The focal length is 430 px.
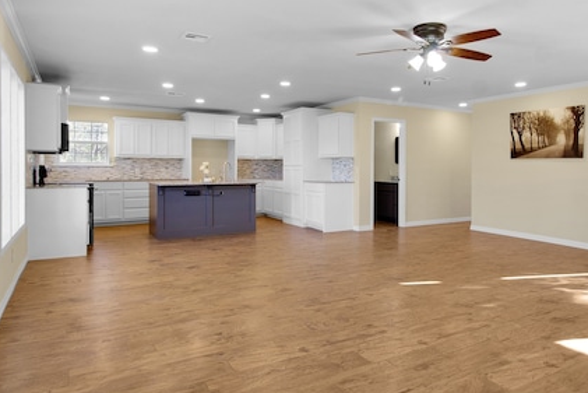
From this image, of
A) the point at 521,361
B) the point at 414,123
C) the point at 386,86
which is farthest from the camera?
the point at 414,123

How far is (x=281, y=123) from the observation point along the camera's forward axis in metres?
10.8

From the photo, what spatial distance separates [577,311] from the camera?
3532mm

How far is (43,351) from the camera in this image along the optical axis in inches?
119

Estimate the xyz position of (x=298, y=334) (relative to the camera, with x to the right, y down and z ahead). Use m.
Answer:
(0.04, 1.00, 3.19)

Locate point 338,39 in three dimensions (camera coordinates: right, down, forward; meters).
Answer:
(0.48, -1.64, 4.42)

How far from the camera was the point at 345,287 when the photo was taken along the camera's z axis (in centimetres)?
440

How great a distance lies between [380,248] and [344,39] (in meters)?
3.28

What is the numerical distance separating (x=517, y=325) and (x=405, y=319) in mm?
859

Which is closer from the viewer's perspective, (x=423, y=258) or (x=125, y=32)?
(x=125, y=32)

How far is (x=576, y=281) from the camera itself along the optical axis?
4453 mm

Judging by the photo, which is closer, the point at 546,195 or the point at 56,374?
the point at 56,374

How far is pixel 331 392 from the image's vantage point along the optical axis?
237cm

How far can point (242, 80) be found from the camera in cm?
669

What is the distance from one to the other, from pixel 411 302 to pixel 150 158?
25.4 feet

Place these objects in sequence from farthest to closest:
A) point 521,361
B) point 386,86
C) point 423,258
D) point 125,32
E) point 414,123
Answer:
point 414,123 → point 386,86 → point 423,258 → point 125,32 → point 521,361

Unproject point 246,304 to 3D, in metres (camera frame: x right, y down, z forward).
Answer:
(-0.41, 0.95, 3.92)

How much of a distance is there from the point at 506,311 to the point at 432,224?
215 inches

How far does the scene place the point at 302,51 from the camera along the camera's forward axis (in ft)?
16.1

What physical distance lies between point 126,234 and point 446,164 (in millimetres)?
6552

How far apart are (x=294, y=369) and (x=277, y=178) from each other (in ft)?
29.8

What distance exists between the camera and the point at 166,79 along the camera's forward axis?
6.73 metres
